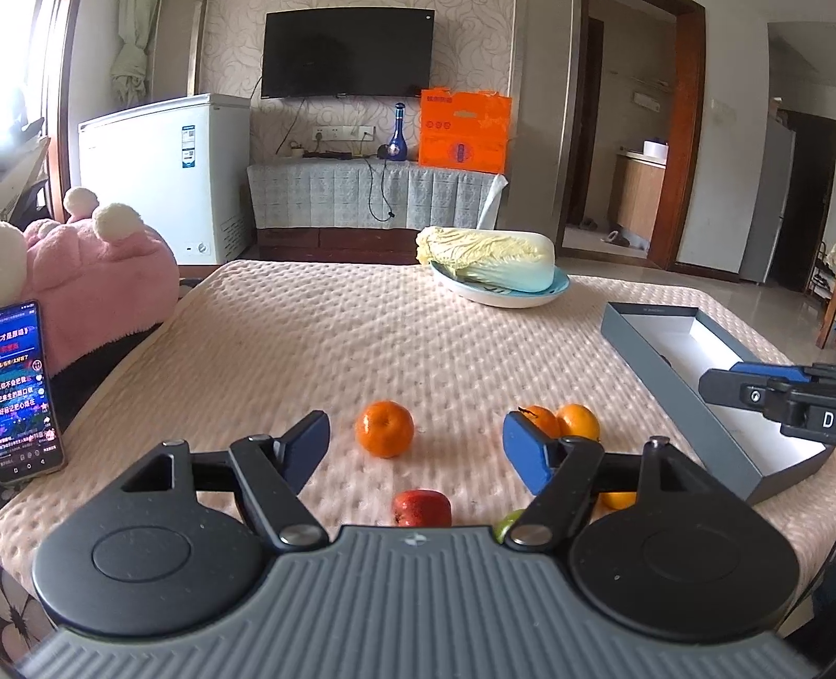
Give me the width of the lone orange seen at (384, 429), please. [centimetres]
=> Approximately 4.2 cm.
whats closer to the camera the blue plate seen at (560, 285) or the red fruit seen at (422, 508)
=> It's the red fruit.
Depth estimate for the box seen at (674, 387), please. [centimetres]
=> It's roughly 30.6 cm from the lens.
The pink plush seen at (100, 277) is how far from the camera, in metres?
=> Depth: 0.293 m.
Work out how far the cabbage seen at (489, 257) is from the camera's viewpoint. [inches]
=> 20.2 in or so.
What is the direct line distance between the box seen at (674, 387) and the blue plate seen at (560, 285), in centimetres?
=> Roughly 25.8 cm in a straight line.
